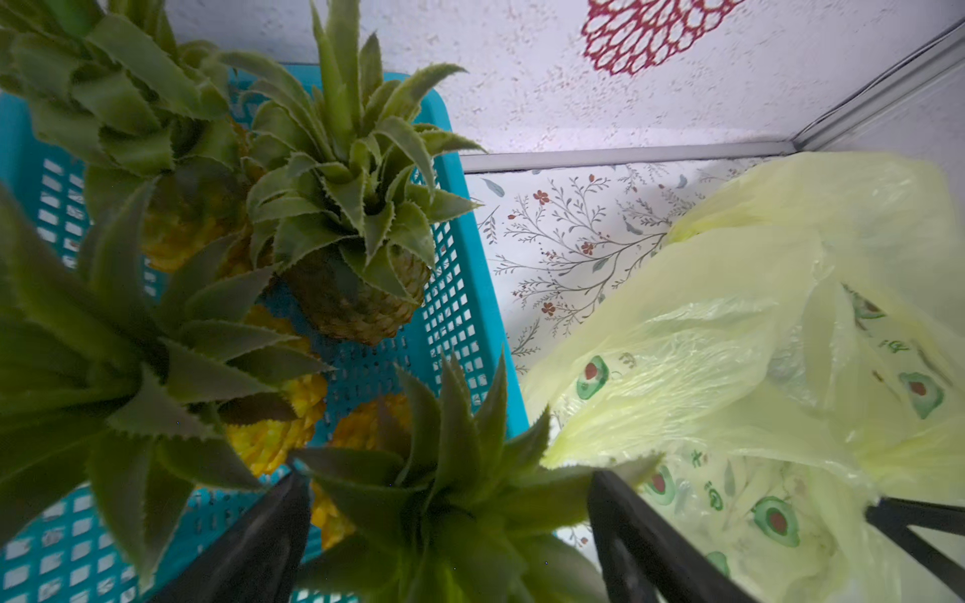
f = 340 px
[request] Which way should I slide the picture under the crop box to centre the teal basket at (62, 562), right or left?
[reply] right
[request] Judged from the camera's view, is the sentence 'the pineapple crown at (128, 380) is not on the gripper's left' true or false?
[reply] false
